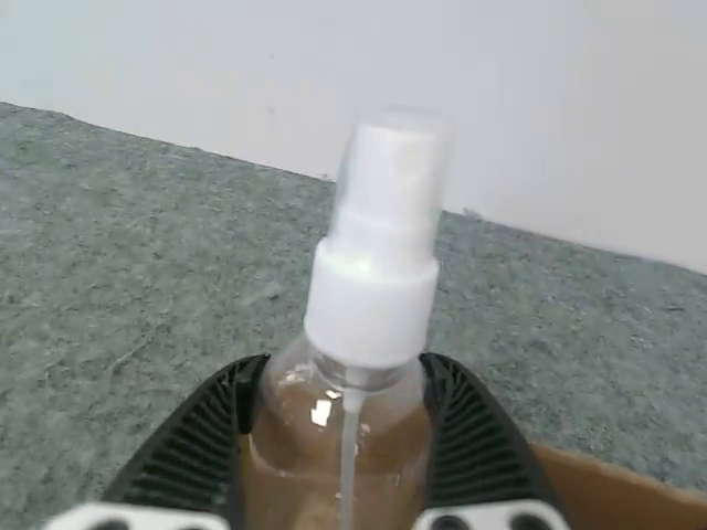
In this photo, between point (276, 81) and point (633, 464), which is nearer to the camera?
point (633, 464)

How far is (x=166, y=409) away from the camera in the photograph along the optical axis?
0.216m

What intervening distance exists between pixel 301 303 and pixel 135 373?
0.289ft

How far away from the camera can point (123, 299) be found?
0.841 feet

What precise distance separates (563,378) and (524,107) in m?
0.147

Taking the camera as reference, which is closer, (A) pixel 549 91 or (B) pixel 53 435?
(B) pixel 53 435

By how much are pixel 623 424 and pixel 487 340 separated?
0.073 meters

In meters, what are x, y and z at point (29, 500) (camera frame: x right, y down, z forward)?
(-0.123, 0.087, 0.183)

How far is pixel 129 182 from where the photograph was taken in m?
0.315

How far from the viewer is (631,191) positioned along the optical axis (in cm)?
29.6

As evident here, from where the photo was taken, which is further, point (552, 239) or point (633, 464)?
point (552, 239)

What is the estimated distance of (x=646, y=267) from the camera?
12.53 inches

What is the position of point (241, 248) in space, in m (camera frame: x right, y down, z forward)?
(-0.072, -0.010, 0.294)

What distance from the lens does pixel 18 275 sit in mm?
259

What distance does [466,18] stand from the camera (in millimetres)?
255

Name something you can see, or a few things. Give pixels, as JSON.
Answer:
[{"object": "capped bottle", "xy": [371, 286]}]

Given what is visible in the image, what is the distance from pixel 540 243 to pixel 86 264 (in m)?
0.269

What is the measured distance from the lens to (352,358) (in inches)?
4.17
